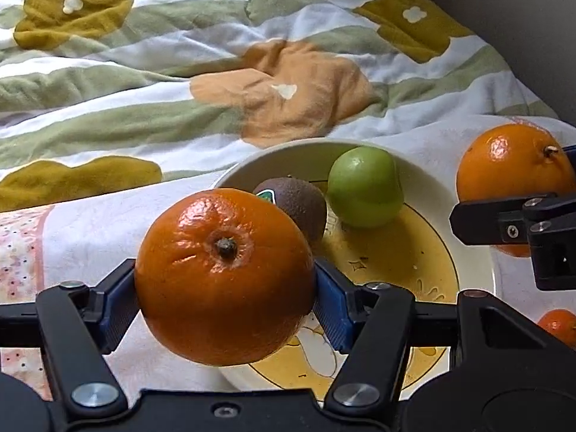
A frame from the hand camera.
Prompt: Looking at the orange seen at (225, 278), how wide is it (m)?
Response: Around 0.05 m.

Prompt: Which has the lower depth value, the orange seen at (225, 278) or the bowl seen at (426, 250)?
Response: The orange.

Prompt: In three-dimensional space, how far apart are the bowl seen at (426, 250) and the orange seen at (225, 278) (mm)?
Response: Around 213 mm.

